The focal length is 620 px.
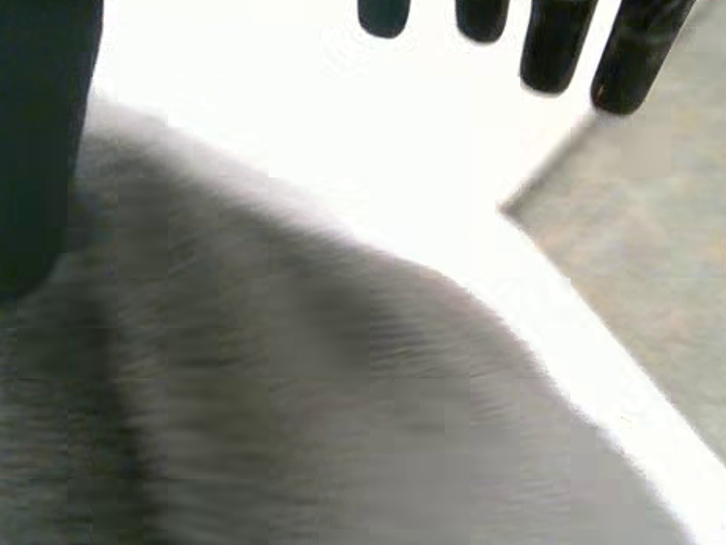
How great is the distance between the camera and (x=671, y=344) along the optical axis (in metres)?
0.670

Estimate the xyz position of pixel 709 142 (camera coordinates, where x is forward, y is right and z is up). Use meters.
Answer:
(0.702, 0.399, 0.150)

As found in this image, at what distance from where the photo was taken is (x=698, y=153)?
0.709m

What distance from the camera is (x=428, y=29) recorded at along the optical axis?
2.107ft

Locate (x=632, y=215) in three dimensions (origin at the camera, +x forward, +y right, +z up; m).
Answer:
(0.746, 0.327, 0.069)

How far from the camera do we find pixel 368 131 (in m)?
0.694

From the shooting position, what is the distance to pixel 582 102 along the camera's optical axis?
79.0 centimetres

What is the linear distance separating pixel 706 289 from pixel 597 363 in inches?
6.92

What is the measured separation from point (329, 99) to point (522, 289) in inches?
11.08

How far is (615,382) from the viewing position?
22.65 inches

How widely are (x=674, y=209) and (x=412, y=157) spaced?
310 millimetres

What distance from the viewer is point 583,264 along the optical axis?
776 millimetres

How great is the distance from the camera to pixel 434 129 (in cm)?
73.0

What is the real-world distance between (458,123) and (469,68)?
0.070 metres

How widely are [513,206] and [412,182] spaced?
0.241m

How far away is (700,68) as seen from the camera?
73.5cm

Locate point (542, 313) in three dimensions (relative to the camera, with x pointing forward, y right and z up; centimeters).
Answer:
(59.5, 17.2, -3.9)

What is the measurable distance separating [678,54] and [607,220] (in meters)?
0.228
